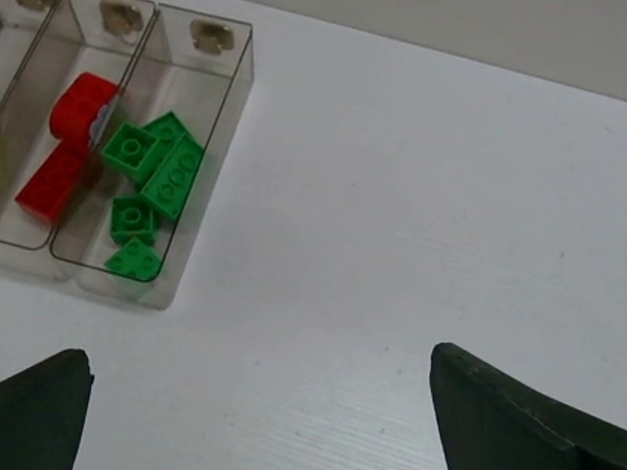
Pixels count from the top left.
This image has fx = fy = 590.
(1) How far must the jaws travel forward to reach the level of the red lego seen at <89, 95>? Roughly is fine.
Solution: 327 mm
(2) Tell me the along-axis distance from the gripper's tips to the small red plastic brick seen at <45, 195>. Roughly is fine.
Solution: 257 mm
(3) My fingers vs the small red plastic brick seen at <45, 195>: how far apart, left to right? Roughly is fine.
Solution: 171 mm left
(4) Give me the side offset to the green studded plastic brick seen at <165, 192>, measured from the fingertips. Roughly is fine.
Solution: 79 mm left
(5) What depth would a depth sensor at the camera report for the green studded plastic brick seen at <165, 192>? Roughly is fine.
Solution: 443 mm
